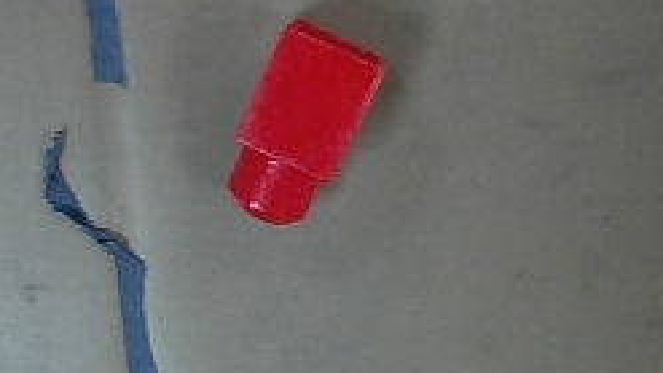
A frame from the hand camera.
Planning a pinch grasp on the red block at (318, 87): how wide is it? -> It measures about 3.0 cm.
How much length does the red block at (318, 87) have? -> 5.8 cm, roughly.
camera to the red block at (318, 87) distance pls -> 35.3 cm from the camera.
